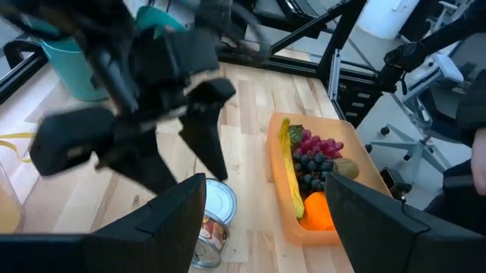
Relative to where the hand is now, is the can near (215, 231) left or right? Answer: Left
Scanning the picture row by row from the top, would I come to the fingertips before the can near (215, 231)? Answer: Yes
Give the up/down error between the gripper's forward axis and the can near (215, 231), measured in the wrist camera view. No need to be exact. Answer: Down 146 mm
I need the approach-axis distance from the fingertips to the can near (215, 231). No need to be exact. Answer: ~138 mm
